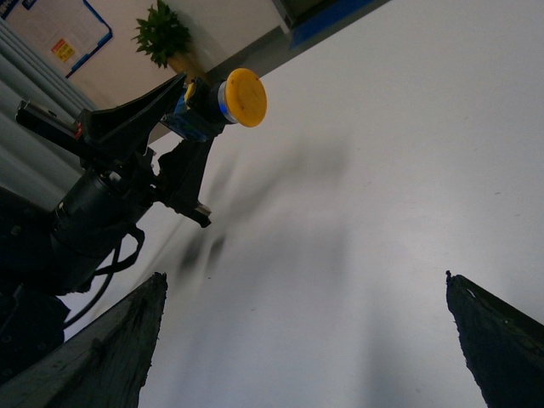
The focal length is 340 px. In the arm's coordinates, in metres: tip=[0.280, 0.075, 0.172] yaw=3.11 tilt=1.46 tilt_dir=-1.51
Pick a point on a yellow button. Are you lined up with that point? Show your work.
Yellow button: pixel (231, 99)
Going straight down, the gripper lands at: (421, 403)
Gap right in the picture ≈ -0.026 m
Gap up in the picture ≈ 0.140 m
Picture right, in the arm's axes = (cos(yaw), sin(yaw)) = (cos(3.11), sin(3.11)) = (-1.000, 0.032)
Picture up, in the arm's axes = (-sin(yaw), cos(yaw)) = (-0.032, -1.000)
Move = gap right * picture right + gap up * picture up = -0.026 * (-1.000, 0.032) + 0.140 * (-0.032, -1.000) = (0.022, -0.141) m
Target = tip + move = (0.280, 0.075) + (0.022, -0.141) = (0.302, -0.066) m
Length of the move = sqrt(0.022^2 + (-0.141)^2) = 0.143 m
Lined up (within 0.02 m)? 0.143 >= 0.02, so no
